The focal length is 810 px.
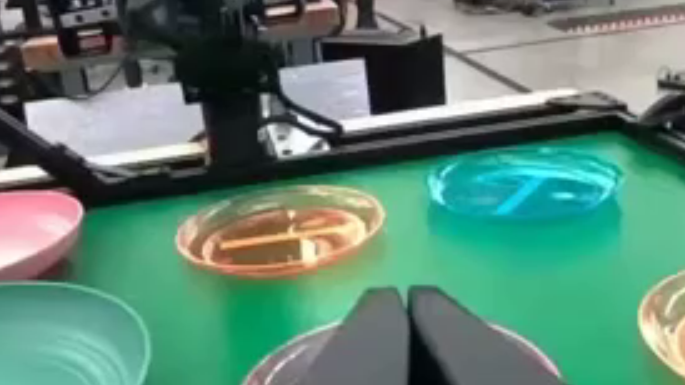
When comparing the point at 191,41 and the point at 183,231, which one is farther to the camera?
the point at 183,231

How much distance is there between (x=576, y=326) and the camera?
1.552ft

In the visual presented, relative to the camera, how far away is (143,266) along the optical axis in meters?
0.621

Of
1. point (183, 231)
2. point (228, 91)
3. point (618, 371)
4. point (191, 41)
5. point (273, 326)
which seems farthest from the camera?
point (228, 91)

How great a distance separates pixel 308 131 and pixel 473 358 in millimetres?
734

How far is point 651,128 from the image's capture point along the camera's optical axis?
2.533 ft

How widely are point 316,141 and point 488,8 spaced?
5187 mm

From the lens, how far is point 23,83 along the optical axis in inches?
81.30

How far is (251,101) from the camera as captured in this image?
0.752 metres

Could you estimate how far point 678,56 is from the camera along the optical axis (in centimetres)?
448.3

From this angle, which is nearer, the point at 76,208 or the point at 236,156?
the point at 76,208

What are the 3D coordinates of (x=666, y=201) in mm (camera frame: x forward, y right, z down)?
(637, 251, 7)

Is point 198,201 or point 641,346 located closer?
point 641,346

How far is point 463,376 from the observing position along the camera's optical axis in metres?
0.079

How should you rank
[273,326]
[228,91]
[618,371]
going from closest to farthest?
[618,371] < [273,326] < [228,91]

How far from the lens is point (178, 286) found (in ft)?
1.901

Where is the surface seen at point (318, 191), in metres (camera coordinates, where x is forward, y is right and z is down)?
(0.706, -0.021, -0.001)

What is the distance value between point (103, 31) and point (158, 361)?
0.271 meters

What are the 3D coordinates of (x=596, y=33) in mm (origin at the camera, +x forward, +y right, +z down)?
(5129, 1582, -991)

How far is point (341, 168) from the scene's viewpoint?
2.579 ft

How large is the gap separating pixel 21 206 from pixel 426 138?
0.386 m

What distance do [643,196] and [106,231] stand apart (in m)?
0.452

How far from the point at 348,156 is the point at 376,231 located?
7.43 inches
